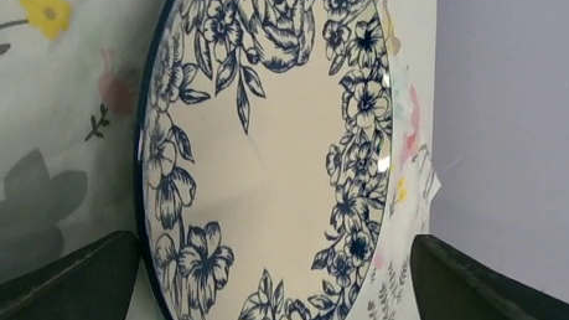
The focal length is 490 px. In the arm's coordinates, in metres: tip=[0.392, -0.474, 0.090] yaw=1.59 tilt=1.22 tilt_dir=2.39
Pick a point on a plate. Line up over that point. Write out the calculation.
Plate: at (267, 130)
Going straight down, the gripper lands at: (164, 226)
Error right in the image ~ 0.071 m
Error up in the image ~ 0.032 m
Image right, in the arm's axes = (cos(yaw), sin(yaw)) = (cos(1.59), sin(1.59)) = (-0.019, 1.000)
Image up, in the arm's axes = (-sin(yaw), cos(yaw)) = (-1.000, -0.019)
Move = error right * image right + error up * image up = 0.071 * (-0.019, 1.000) + 0.032 * (-1.000, -0.019) = (-0.033, 0.070) m
New position = tip + move = (0.392, -0.474) + (-0.033, 0.070) = (0.359, -0.404) m
Distance to move = sqrt((-0.033)**2 + 0.070**2) = 0.077 m
Lined up before moving (within 0.02 m)? 0.077 >= 0.02, so no
